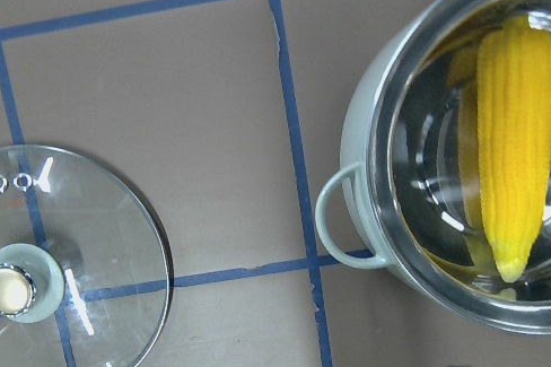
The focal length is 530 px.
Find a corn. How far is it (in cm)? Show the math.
Position in the image: (515, 59)
Edges: (515, 18), (515, 279)
Size in pixels = 279 - 18 = 261 px
True size ≈ 18.3 cm
Depth = focal length × true size / size in pixels = 530 × 18.3 / 261 = 37.2 cm
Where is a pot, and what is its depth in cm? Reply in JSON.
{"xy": [412, 141], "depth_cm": 41.9}
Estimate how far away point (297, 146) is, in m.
0.460
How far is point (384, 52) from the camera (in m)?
0.365
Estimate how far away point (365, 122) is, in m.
0.338
